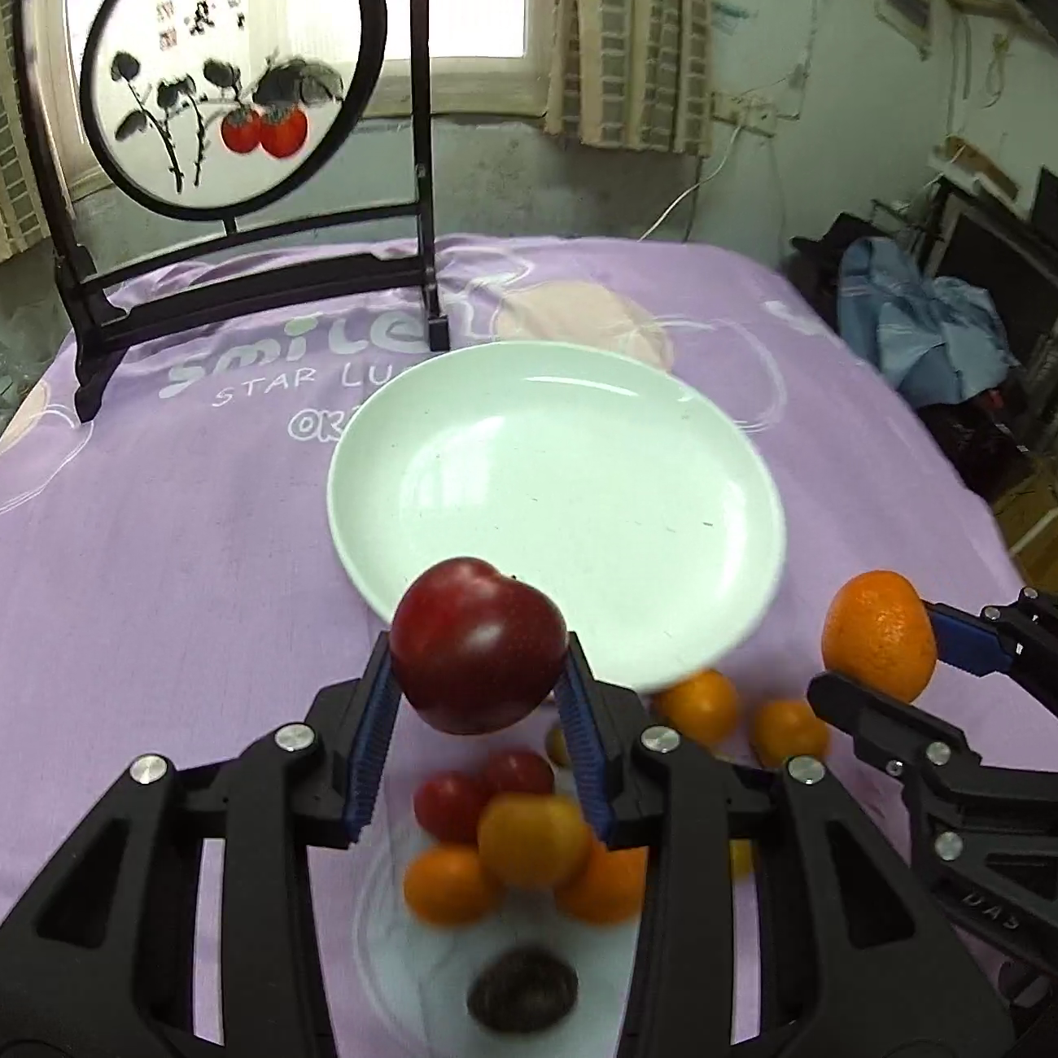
Comparing the purple cloth with the yellow fruit at pixel column 531, row 839, the object at greater depth is the purple cloth.
distance from the dark fruit at pixel column 477, row 640 to the purple cloth at pixel column 138, row 585 is roughly 25 cm
The true width of the dark fruit at pixel column 477, row 640 is 4 cm.
